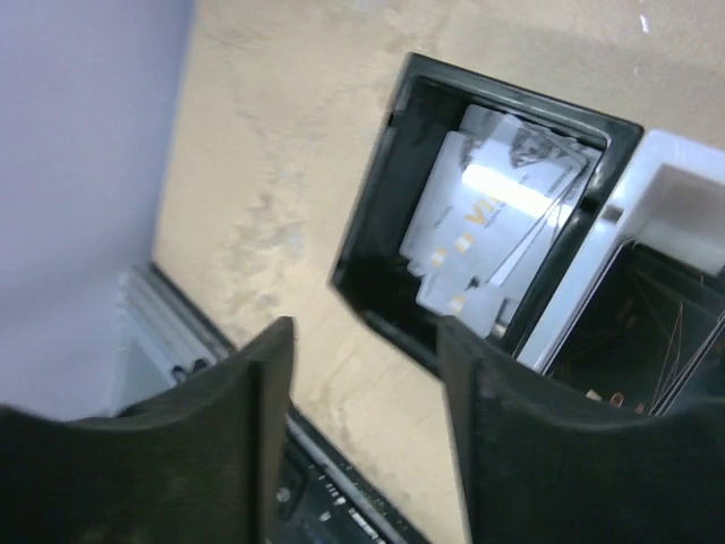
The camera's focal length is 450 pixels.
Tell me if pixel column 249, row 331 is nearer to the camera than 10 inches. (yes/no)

No

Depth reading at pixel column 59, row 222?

20.3 inches

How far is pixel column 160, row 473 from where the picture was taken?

2.4 inches

